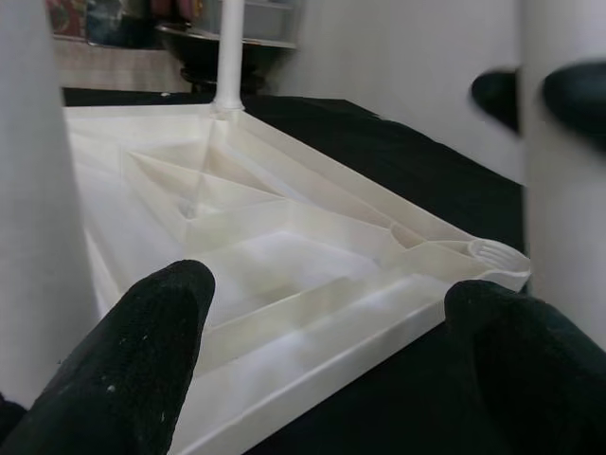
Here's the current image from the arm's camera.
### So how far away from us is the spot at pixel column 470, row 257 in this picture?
Around 313 mm.

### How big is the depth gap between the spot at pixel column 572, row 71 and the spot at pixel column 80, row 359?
Around 51 mm.

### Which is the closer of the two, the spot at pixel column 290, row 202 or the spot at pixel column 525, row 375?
The spot at pixel column 525, row 375.

